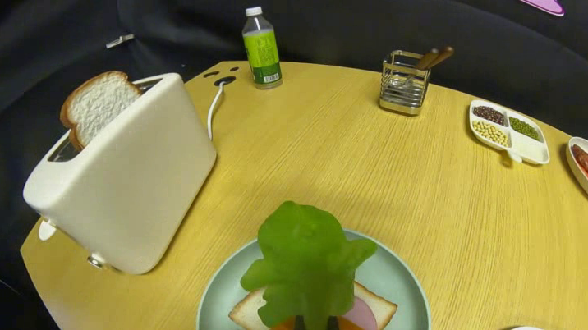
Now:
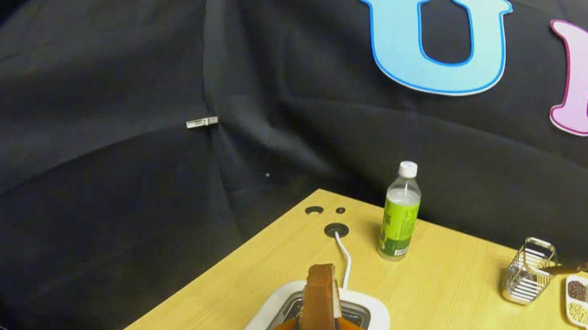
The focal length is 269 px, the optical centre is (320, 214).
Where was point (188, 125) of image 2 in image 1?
[107, 46]
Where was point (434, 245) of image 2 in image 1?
[313, 77]
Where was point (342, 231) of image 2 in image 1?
[229, 80]
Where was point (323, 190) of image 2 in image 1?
[224, 61]
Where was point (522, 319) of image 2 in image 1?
[407, 126]
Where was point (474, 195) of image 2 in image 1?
[353, 37]
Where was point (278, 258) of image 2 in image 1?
hidden
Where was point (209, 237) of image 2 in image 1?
hidden
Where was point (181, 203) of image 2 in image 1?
hidden
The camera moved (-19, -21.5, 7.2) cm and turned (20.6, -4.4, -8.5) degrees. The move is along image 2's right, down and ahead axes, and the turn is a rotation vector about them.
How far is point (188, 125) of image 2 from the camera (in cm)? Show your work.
Match in image 1: (107, 46)
Lens distortion: too large to triangulate
Estimated depth ~ 71.8 cm
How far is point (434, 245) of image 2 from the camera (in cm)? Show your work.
Match in image 1: (313, 77)
Lens distortion: too large to triangulate
Estimated depth ~ 56.7 cm
